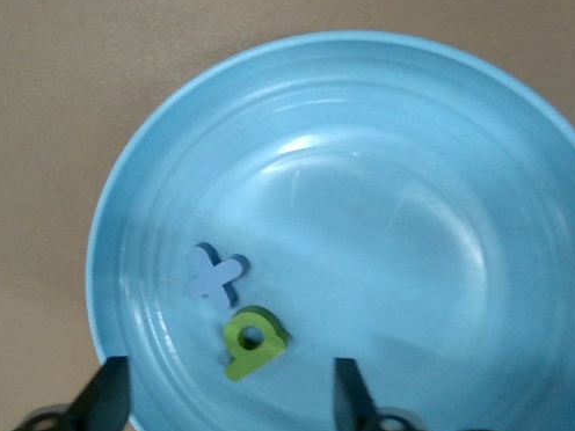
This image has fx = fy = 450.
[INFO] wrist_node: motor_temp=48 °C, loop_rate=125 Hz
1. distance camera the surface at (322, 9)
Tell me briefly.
17.4 centimetres, roughly.
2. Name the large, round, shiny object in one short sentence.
It is a blue plate.
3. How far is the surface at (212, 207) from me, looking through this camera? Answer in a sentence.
That's 18.7 centimetres.
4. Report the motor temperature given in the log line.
48 °C
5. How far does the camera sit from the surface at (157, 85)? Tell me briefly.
18.8 centimetres from the camera.
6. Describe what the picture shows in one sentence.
A blue plate on a brown surface holds a purplish-blue X-shaped piece and a green letter, with the dark fingers of a gripper at the bottom edge.
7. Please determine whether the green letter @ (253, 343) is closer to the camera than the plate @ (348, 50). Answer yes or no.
no
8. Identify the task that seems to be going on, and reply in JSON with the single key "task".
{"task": "picking up or placing toy letters on a plate"}
